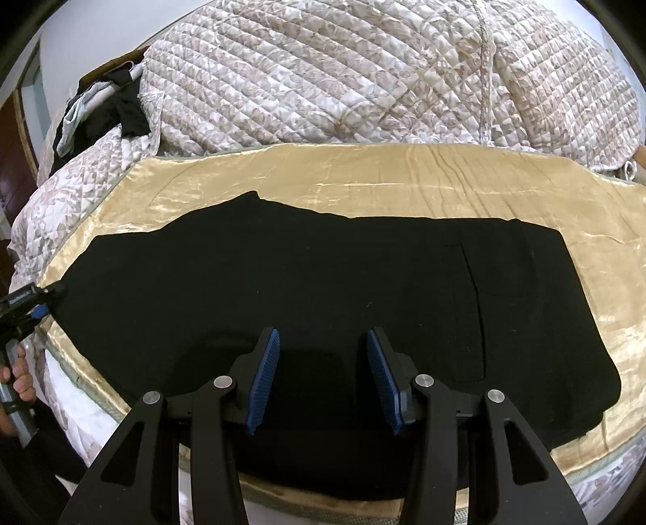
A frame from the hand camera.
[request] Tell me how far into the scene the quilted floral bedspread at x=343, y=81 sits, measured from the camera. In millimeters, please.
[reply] 363mm
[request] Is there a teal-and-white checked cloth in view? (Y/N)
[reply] N
